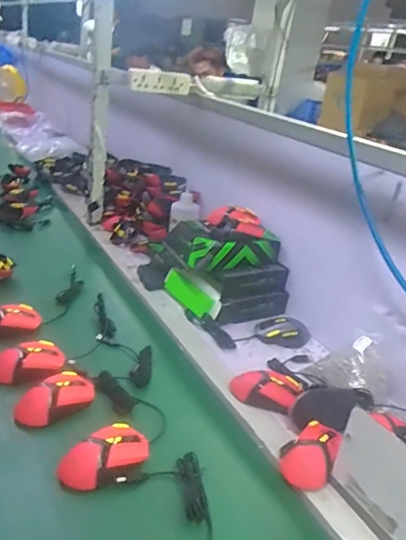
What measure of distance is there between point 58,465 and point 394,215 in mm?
689

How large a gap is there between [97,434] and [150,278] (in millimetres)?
570

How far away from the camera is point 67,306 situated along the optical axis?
3.301ft

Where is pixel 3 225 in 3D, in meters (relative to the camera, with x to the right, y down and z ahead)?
(-0.601, -0.136, 1.397)

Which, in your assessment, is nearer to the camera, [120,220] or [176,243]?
[176,243]

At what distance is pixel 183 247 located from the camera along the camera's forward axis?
1.135 m

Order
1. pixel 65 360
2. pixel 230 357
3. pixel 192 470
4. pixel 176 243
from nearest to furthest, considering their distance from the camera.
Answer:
1. pixel 192 470
2. pixel 65 360
3. pixel 230 357
4. pixel 176 243

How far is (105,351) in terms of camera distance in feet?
2.880

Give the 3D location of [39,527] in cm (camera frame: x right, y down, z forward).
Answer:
(-20.1, 31.6, 55.7)

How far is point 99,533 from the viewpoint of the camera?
552 mm

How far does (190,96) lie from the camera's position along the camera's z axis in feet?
4.719

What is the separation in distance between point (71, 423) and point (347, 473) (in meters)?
0.395

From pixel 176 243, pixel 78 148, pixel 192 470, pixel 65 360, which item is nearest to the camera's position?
pixel 192 470

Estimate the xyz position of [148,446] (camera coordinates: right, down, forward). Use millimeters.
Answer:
(-77, 250, 656)

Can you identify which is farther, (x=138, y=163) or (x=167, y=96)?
(x=138, y=163)

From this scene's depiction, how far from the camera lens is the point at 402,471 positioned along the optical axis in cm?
56.4

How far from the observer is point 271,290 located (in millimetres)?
1072

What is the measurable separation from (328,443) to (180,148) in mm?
1138

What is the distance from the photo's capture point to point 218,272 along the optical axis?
3.326 ft

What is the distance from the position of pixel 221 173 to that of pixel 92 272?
66.0cm

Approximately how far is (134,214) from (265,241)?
0.533 m

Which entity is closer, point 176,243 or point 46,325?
point 46,325

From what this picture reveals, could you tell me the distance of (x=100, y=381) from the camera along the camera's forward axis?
2.532 ft
